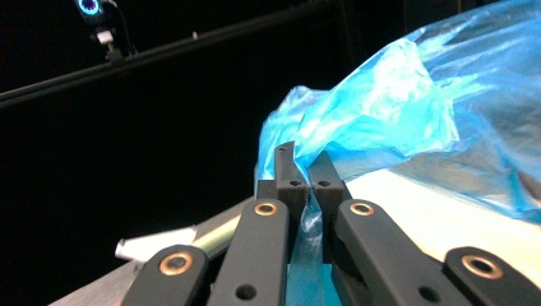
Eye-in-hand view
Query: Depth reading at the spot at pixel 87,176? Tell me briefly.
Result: 105.2 centimeters or so.
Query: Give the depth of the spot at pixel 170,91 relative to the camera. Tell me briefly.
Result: Roughly 108.8 centimeters.
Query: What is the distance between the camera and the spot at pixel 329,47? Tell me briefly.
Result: Roughly 134.4 centimeters from the viewpoint.
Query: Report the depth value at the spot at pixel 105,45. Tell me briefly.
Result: Around 97.2 centimeters.
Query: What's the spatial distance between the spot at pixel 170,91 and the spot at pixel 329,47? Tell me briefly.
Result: Around 77.6 centimeters, point to point.
